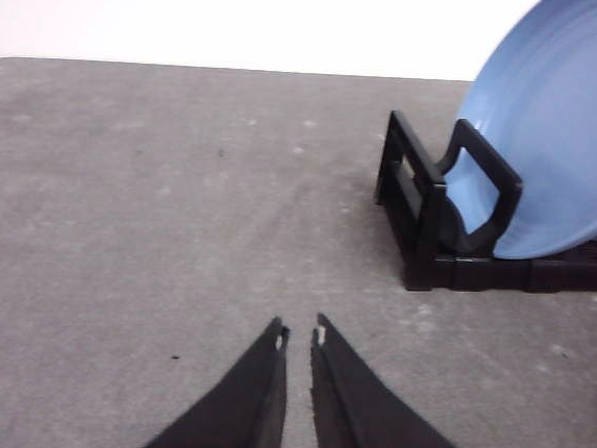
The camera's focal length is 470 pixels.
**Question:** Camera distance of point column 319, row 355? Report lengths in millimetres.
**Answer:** 104

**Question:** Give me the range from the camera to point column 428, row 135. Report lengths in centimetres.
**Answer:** 53.8

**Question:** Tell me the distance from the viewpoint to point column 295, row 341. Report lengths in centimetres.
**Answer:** 26.9

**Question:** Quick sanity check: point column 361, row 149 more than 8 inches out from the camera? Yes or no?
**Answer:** yes

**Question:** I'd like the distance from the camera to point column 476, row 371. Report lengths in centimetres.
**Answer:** 26.1

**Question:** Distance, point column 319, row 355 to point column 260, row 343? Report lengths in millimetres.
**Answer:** 14

